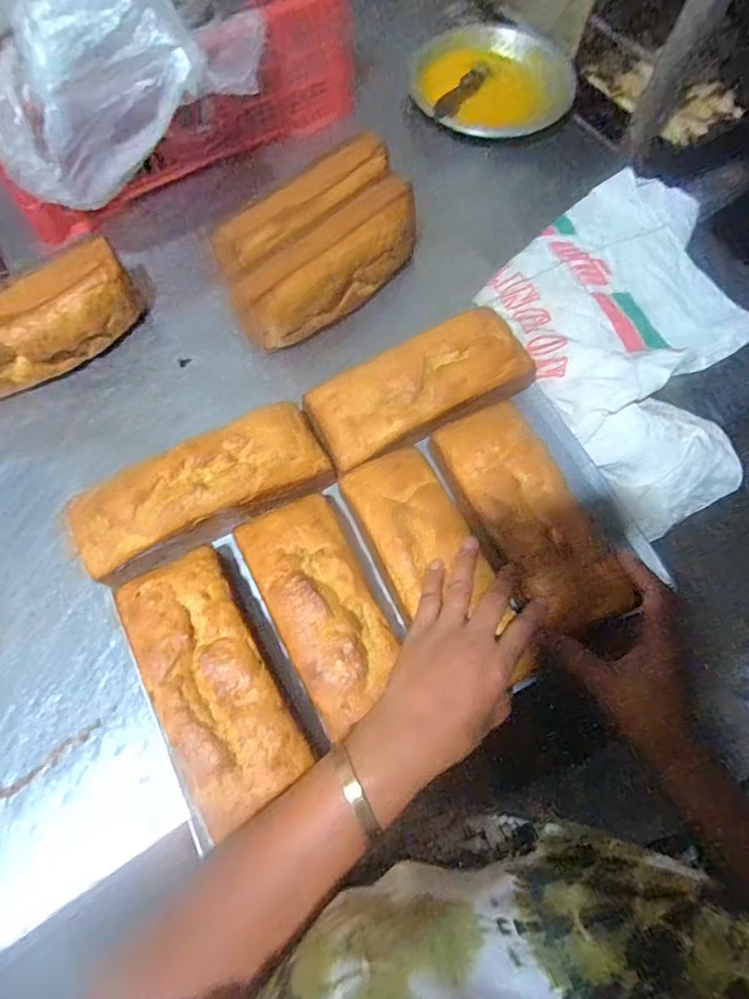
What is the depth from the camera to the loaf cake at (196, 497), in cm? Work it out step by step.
Edges: (71, 545), (313, 433)
True size across the line of sight ≈ 23.4 cm
Size in the image = sqrt((313 - 71)^2 + (545 - 433)^2) = 267 px
Focal length ≈ 520 px
Depth = focal length * true size / size in the image = 520 * 23.4 / 267 = 45.6 cm
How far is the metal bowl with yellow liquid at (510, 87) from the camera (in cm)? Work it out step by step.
Edges: (410, 82), (576, 82)
True size across the line of sight ≈ 22.1 cm
Size in the image = 576 - 410 = 166 px
Depth = focal length * true size / size in the image = 520 * 22.1 / 166 = 69.2 cm
